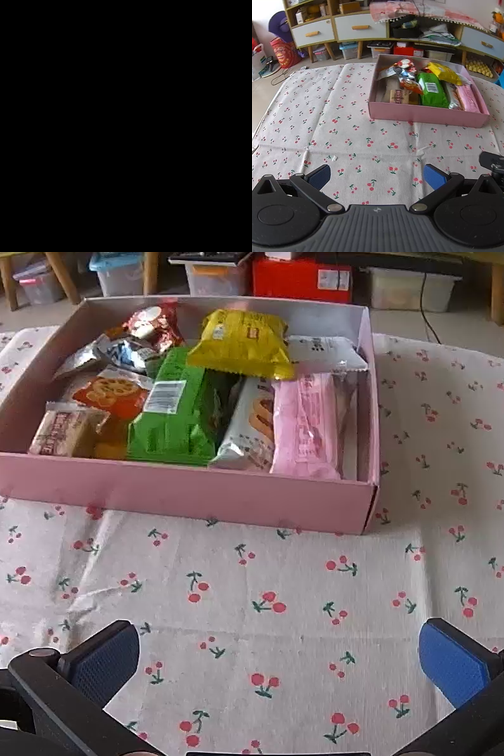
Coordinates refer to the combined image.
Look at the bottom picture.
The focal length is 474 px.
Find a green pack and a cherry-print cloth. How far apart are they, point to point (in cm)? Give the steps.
Green pack: at (177, 415), depth ≈ 26.5 cm
Cherry-print cloth: at (279, 582), depth ≈ 25.3 cm
Gap in the image plane ≈ 11.0 cm
Depth gap = 26.5 − 25.3 = 1.2 cm
Total distance = √(gap in the image plane² + depth gap²) = √(11.0² + 1.2²) = 11.1 cm
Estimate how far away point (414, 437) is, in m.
0.32
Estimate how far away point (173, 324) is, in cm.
35.0
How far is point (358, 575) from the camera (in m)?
0.26
